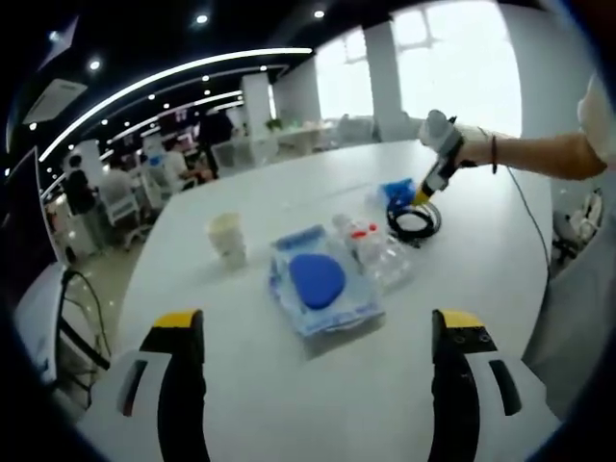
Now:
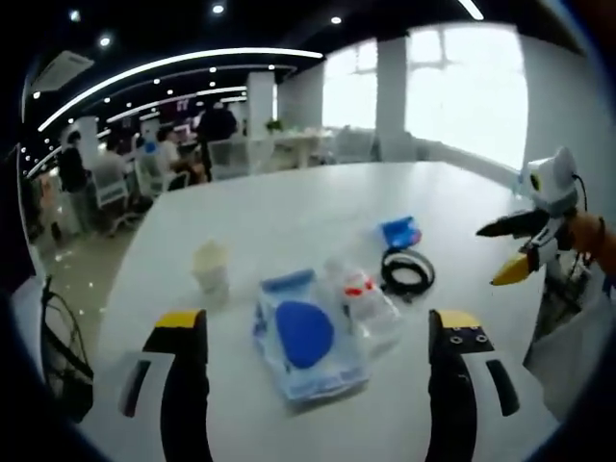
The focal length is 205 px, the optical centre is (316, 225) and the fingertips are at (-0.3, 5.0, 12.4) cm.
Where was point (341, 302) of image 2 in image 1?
[350, 249]
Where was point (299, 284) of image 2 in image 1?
[310, 239]
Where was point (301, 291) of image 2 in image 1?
[312, 245]
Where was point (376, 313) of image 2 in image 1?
[386, 257]
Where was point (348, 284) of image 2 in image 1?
[355, 228]
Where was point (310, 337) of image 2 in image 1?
[323, 282]
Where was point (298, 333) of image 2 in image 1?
[312, 280]
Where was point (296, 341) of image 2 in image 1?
[310, 287]
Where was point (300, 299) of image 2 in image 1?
[312, 252]
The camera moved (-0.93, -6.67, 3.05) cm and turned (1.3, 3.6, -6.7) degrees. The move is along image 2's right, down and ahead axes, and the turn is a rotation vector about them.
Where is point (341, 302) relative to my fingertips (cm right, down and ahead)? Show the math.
Same point in image 1: (350, 249)
Lens distortion: too large to triangulate
Estimated depth ~ 28.1 cm
Right of the camera ~ 3.6 cm
Down from the camera ~ 11.3 cm
Offset = (right, down, depth) - fingertips = (3.6, 11.3, 28.1) - (-0.3, 5.0, 12.4) = (3.9, 6.3, 15.7) cm
Would the fingertips close on that exact spot? no
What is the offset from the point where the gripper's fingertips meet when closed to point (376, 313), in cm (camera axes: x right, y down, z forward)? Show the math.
Same point in image 1: (386, 257)
Lens distortion: too large to triangulate
Estimated depth ~ 25.4 cm
Right of the camera ~ 8.3 cm
Down from the camera ~ 12.1 cm
Offset = (right, down, depth) - fingertips = (8.3, 12.1, 25.4) - (-0.3, 5.0, 12.4) = (8.6, 7.1, 13.0) cm
Would the fingertips close on that exact spot? no
